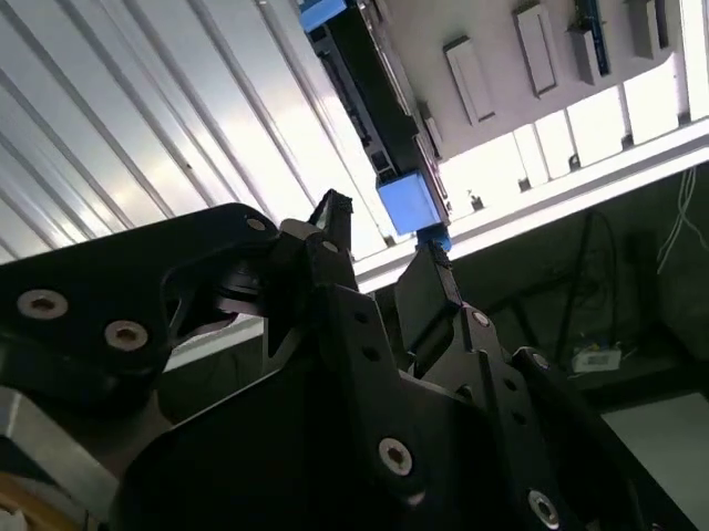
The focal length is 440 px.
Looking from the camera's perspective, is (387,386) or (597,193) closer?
(387,386)

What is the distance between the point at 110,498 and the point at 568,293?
1.531 m

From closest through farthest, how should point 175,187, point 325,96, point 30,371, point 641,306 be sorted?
point 30,371
point 325,96
point 175,187
point 641,306

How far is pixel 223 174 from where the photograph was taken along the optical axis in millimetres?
359

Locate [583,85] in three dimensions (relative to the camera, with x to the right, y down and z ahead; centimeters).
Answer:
(16.0, -12.3, 30.3)

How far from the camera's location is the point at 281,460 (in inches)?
2.60

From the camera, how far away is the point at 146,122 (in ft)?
1.106

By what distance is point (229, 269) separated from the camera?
10.3 cm

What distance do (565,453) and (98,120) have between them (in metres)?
0.375

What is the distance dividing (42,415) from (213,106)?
1.012 feet

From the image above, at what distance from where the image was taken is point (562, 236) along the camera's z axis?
51.38 inches

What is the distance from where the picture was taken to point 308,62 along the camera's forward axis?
31.0 centimetres

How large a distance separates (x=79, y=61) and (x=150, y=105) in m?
0.054

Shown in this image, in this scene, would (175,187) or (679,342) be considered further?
(679,342)

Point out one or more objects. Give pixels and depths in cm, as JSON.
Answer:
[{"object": "disk", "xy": [377, 100], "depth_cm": 17.3}]

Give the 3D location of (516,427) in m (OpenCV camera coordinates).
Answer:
(0.031, 0.031, 0.083)

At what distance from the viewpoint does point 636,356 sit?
5.096 ft

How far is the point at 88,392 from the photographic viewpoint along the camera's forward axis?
0.062 m
